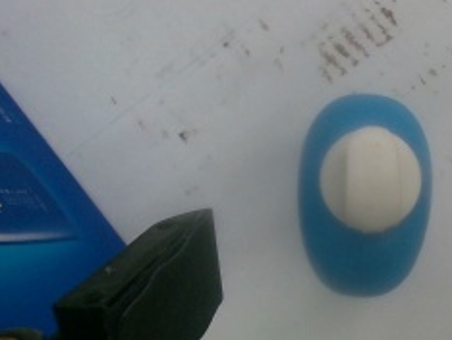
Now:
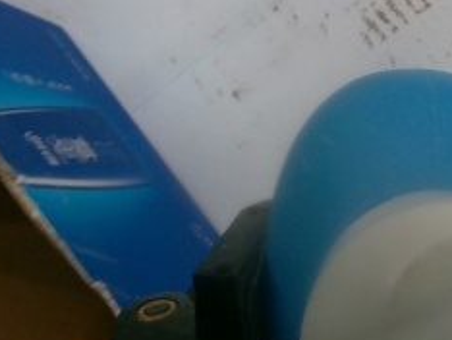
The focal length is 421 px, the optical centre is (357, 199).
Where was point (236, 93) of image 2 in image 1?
[183, 135]
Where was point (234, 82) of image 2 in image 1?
[181, 122]
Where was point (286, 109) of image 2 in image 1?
[239, 150]
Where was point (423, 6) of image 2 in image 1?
[385, 39]
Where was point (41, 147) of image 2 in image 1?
out of view
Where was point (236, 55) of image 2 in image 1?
[183, 93]
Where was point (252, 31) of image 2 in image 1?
[200, 68]
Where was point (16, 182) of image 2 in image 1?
out of view
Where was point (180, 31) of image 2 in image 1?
[121, 70]
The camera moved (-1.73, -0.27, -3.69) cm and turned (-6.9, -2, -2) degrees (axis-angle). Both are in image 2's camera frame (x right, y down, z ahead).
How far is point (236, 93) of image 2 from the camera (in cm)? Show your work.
Same point in image 1: (183, 135)
Lens distortion: small
Corrected for the turn = (183, 135) rotated by (6.9, 2, 2) degrees = (199, 77)
Shift in x = 199 - 236 = -37 px
Pixels from centre = 199 - 357 = -158 px
Depth = (focal length × move right - pixels from centre × move ahead) / shift = (421 × (-1.73) - (-158) × (-3.69)) / (-37) = (-728.33 - 583.02) / (-37) = -1311.35 / (-37) = 35.4 cm
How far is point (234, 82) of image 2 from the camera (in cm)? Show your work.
Same point in image 1: (181, 122)
Lens distortion: small
Corrected for the turn = (181, 122) rotated by (6.9, 2, 2) degrees = (197, 64)
Shift in x = 197 - 234 = -37 px
Pixels from centre = 197 - 357 = -160 px
Depth = (focal length × move right - pixels from centre × move ahead) / shift = (421 × (-1.73) - (-160) × (-3.69)) / (-37) = (-728.33 - 590.4) / (-37) = -1318.73 / (-37) = 35.6 cm
